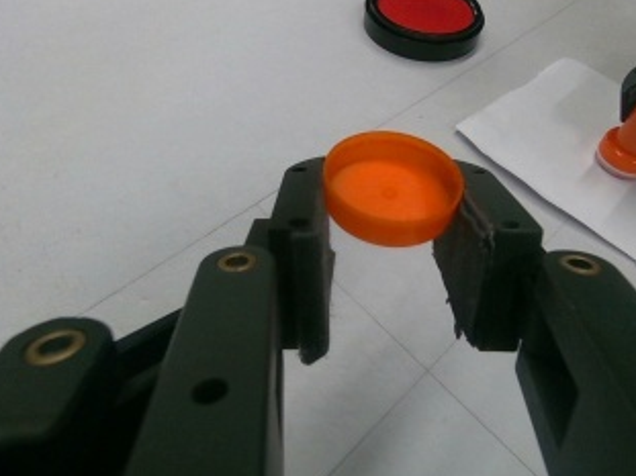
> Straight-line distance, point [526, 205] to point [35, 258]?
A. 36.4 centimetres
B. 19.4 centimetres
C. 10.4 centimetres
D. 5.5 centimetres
B
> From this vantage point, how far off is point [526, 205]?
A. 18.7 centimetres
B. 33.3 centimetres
A
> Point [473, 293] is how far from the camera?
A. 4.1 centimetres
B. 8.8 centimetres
B
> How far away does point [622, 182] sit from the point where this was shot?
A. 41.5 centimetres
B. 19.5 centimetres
B
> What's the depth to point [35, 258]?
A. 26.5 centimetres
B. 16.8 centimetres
B
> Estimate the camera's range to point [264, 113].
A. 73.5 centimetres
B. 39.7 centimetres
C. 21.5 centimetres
C
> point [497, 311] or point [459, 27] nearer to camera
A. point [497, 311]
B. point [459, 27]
A
